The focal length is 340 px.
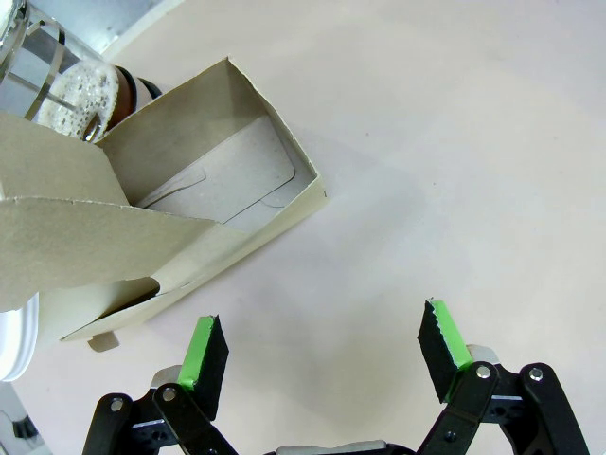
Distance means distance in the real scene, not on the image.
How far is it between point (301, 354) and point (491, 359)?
0.160 metres

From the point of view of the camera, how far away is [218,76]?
0.178m

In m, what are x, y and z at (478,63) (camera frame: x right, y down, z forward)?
(0.143, -0.138, 0.230)

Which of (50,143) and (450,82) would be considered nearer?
(50,143)

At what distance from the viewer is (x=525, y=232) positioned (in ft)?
0.716

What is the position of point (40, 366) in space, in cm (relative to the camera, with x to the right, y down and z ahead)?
(-28.7, 14.6, 27.6)

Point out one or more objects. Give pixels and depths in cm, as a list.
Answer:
- tabletop (454, 143): 23.0 cm
- carrier (219, 181): 25.3 cm

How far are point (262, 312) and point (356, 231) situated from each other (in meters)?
0.089

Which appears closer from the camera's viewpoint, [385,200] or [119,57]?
[385,200]

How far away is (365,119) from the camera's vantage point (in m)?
0.241

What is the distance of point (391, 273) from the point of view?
232 millimetres

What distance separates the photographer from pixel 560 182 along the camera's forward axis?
0.215 meters

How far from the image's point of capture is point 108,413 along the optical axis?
3.13 inches

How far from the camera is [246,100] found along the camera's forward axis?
0.215 m

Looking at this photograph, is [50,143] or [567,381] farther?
[567,381]

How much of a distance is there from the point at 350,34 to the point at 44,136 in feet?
0.766

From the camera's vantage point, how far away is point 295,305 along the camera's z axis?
0.788 ft

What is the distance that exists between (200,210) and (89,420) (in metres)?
0.248
